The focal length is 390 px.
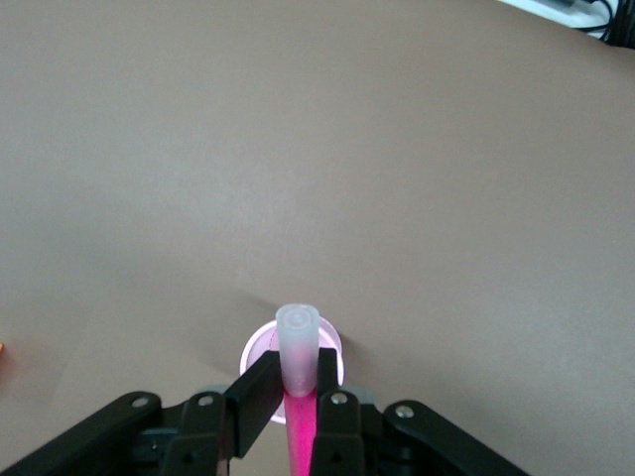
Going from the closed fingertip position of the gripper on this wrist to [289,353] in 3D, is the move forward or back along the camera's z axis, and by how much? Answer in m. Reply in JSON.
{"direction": "back", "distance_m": 0.024}

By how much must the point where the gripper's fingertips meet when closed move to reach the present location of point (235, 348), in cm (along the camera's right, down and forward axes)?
(-8.4, 5.7, 26.6)

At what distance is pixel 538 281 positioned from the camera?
0.415 meters

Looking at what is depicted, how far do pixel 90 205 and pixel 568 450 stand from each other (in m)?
0.597

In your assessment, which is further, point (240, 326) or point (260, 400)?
point (240, 326)

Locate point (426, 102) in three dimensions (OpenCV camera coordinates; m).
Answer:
(0.123, -0.162, 0.444)

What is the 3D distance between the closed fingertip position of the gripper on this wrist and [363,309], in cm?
26.7

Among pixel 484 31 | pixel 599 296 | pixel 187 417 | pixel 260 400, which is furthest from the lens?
pixel 484 31

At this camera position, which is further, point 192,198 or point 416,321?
point 192,198

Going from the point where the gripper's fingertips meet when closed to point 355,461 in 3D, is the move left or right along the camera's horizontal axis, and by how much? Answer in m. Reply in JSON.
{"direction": "right", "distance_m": 0.018}

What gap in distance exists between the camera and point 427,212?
431mm

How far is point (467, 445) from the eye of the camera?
96mm

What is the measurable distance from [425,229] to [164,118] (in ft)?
1.104

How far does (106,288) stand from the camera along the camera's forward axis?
446 mm

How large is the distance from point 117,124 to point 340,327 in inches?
14.28

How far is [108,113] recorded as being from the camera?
468 mm

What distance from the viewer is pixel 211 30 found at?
471 mm

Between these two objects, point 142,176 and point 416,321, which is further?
point 142,176

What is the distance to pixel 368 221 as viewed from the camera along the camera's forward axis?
17.10 inches

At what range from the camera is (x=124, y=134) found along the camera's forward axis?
46.4 centimetres

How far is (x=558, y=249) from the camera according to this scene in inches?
16.44

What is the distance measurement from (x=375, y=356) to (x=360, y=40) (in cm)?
36.9

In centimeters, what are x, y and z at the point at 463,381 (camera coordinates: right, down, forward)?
(15.4, 14.9, 41.0)

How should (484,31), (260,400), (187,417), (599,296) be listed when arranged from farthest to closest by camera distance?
(484,31) → (599,296) → (260,400) → (187,417)

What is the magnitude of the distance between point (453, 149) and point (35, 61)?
528 mm

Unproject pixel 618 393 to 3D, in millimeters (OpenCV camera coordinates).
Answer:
(312, 158, 399)

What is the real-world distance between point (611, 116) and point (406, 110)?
22.9cm
